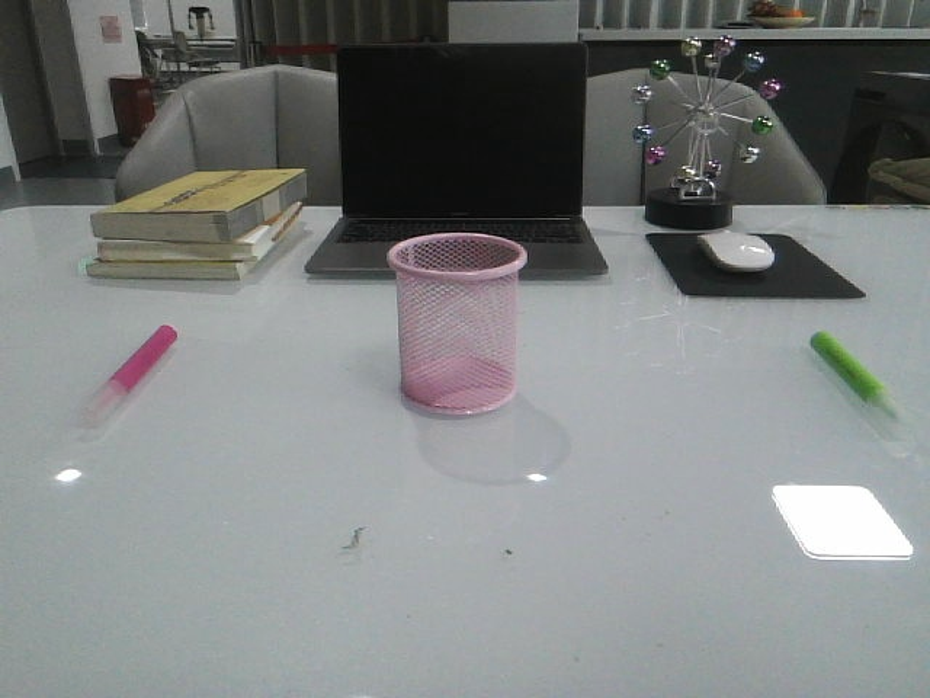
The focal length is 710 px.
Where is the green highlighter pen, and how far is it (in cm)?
(824, 345), 52.5 cm
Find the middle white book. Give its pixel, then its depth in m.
(244, 245), 0.709 m
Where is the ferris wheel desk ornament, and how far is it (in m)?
(709, 83), 0.851 m
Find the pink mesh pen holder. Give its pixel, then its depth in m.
(459, 293), 0.429 m
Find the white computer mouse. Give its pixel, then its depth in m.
(731, 252), 0.704 m
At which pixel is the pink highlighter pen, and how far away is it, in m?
(102, 412), 0.456 m
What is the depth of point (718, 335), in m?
0.59
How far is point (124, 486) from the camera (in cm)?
40.0
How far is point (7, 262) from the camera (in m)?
0.77
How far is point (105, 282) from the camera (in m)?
0.71
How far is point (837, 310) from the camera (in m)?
0.63
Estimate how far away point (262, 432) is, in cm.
45.0
